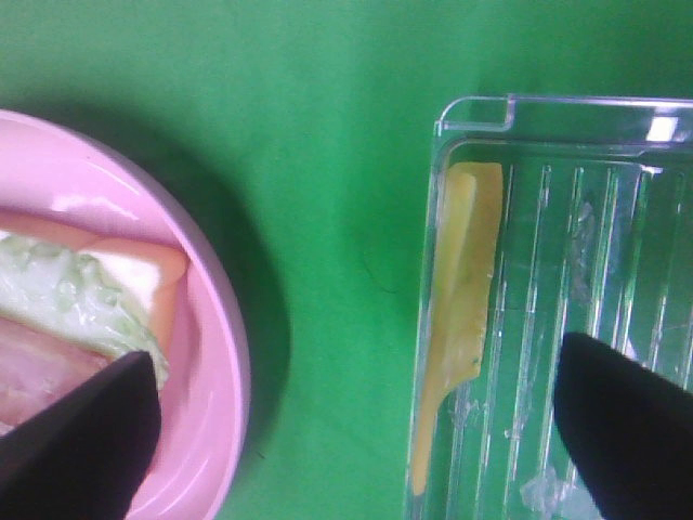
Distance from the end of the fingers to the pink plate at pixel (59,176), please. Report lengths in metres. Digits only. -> 0.166
